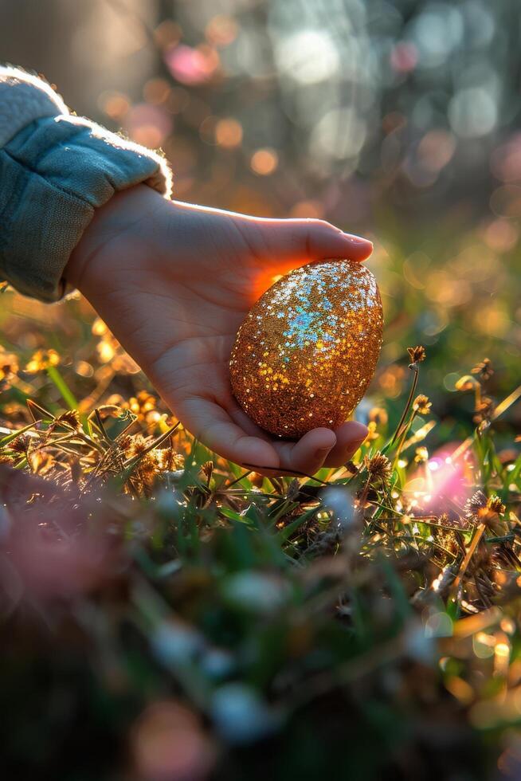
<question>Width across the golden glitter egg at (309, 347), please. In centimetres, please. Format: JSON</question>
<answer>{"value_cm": 4.3}</answer>
